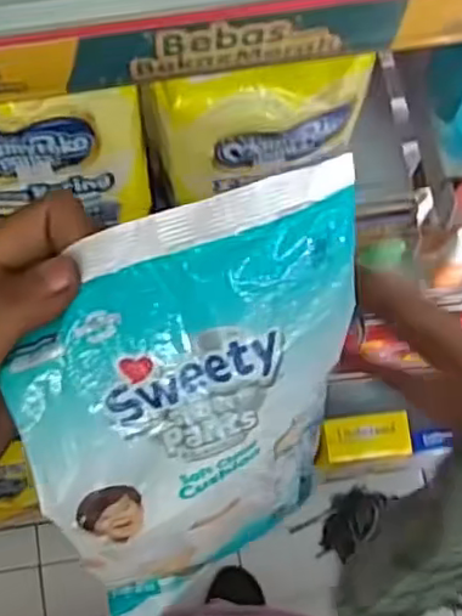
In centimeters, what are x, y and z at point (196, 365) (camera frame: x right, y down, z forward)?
(-1.2, 2.0, 25.4)

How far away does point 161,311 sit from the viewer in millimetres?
248

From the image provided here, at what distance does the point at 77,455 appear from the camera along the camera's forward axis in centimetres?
24.8

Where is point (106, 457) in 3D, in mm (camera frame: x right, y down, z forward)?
(-44, 52, 253)

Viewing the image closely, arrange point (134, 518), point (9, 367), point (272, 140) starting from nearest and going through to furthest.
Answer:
point (9, 367), point (134, 518), point (272, 140)

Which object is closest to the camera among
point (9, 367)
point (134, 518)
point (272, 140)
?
point (9, 367)

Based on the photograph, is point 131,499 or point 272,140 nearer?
point 131,499

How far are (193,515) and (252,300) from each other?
9.2cm

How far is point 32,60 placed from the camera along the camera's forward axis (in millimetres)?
347

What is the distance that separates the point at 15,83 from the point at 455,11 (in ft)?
0.689

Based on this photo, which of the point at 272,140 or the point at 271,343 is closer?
the point at 271,343

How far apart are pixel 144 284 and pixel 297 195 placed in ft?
0.189

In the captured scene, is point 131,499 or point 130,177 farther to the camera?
point 130,177

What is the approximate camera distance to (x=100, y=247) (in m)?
0.242

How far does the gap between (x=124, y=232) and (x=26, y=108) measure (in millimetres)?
197

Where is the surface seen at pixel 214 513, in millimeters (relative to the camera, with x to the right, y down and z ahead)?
(-7, 83, 292)

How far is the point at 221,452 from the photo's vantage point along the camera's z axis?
0.867ft

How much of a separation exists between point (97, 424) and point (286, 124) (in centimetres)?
26.2

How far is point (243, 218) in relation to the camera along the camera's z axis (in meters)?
0.243

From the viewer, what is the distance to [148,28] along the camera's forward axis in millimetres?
344

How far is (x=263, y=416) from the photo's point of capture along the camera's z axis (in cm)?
26.6

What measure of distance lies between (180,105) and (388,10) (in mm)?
118

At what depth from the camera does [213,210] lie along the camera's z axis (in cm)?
24.4
